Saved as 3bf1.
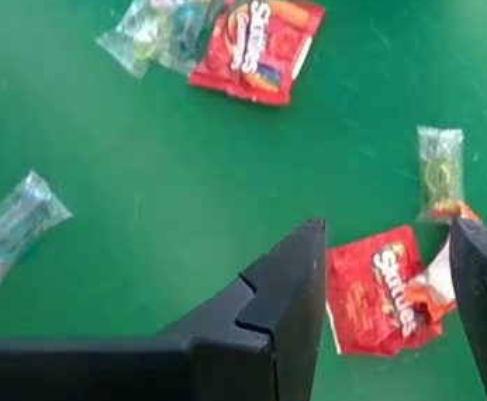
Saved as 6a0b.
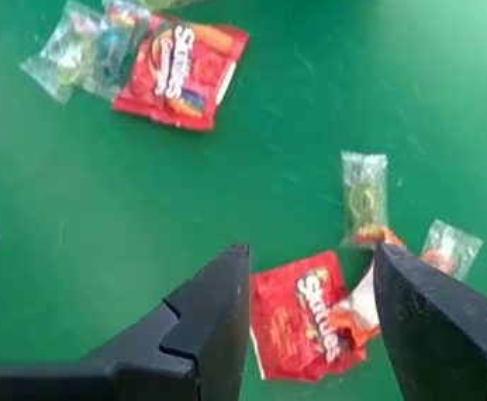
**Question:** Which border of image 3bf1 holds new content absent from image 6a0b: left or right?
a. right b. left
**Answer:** b

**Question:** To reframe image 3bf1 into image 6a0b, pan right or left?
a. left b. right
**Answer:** b

